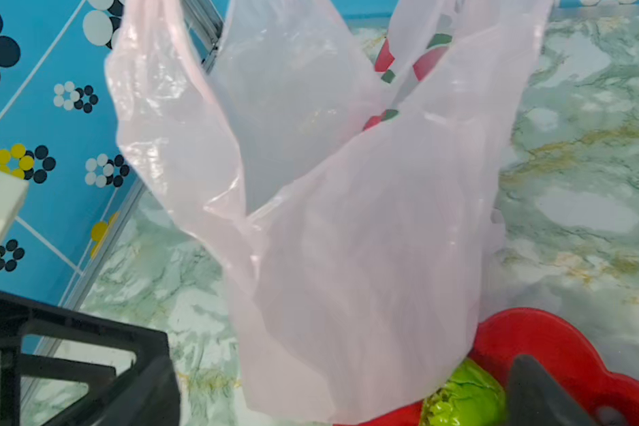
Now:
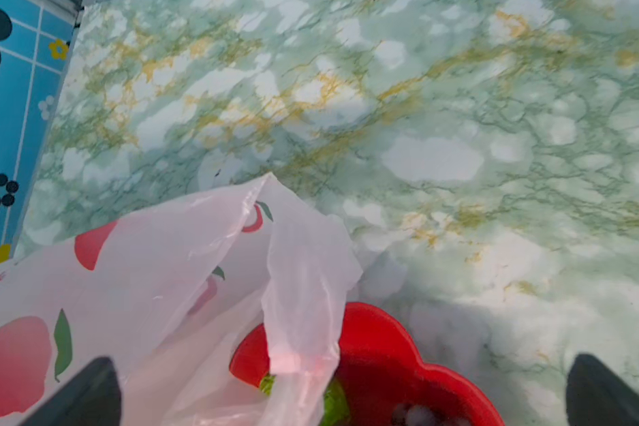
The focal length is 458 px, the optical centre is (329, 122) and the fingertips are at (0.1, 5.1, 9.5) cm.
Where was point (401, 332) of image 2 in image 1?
[581, 340]
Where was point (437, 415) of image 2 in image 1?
[628, 420]
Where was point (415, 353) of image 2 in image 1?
[597, 361]
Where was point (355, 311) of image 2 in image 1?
[525, 314]
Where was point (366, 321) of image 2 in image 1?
[540, 325]
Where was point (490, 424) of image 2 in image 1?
out of view
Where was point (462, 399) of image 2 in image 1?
out of view
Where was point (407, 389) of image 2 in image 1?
[588, 391]
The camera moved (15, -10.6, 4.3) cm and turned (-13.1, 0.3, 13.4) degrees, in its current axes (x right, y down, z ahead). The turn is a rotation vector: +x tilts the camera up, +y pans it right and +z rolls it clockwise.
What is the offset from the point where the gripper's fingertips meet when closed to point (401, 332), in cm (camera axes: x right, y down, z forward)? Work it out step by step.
In image 1: (581, 340)
Lens distortion: small
Corrected for the turn = (581, 340) rotated by (13.1, -0.3, -13.4) degrees = (591, 165)
Shift in x = 591 − 401 = 190 px
Pixels from centre = 591 − 329 = 262 px
Depth = (focal length × move right − pixels from centre × move ahead) ÷ shift = (458 × 15 − 262 × 4.3) ÷ 190 = (6870 − 1126.6) ÷ 190 = 5743.4 ÷ 190 = 30.2 cm
Right of the camera ≈ 4.7 cm
Down from the camera ≈ 13.0 cm
Offset = (right, down, depth) − fingertips = (4.7, 13.0, 30.2) − (0.1, 5.1, 9.5) = (4.6, 7.9, 20.7) cm
Is that point where the fingertips would close? no
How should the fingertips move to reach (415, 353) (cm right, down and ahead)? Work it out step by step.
In image 1: (597, 361)
Lens distortion: small
Corrected for the turn = (597, 361) rotated by (13.1, -0.3, -13.4) degrees = (608, 179)
Shift in x = 608 − 415 = 193 px
Pixels from centre = 608 − 329 = 279 px
Depth = (focal length × move right − pixels from centre × move ahead) ÷ shift = (458 × 15 − 279 × 4.3) ÷ 193 = (6870 − 1199.7) ÷ 193 = 5670.3 ÷ 193 = 29.4 cm
Right of the camera ≈ 5.5 cm
Down from the camera ≈ 13.9 cm
Offset = (right, down, depth) − fingertips = (5.5, 13.9, 29.4) − (0.1, 5.1, 9.5) = (5.4, 8.8, 19.9) cm
Is that point where the fingertips would close? no
